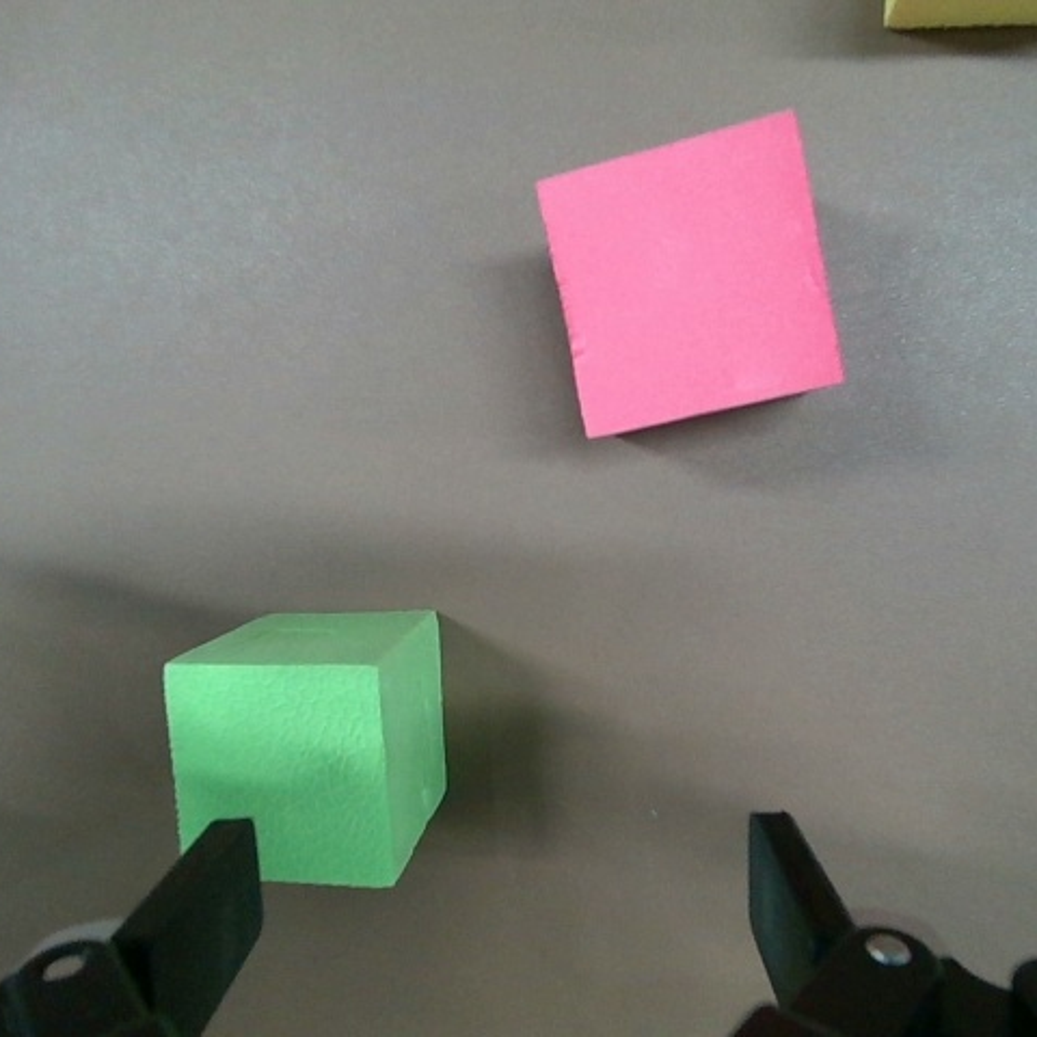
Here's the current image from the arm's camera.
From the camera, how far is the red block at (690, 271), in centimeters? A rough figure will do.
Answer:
18 cm
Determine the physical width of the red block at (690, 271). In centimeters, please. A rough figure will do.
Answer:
6 cm
